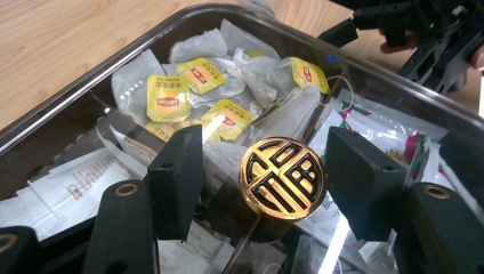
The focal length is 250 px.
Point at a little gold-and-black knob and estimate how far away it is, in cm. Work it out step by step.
Position in the image: (282, 178)
Endpoints: (241, 165), (325, 193)
Apparent span = √((325 - 241)² + (193 - 165)²) = 89 px
Actual span ≈ 3.1 cm
Distance from the camera = focal length · actual span / apparent span = 250 · 3.1 / 89 = 8.7 cm
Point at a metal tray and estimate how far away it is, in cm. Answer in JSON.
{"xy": [70, 109], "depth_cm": 14.1}
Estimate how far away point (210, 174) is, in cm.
13.2
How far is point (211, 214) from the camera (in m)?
0.134
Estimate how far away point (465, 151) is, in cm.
17.0
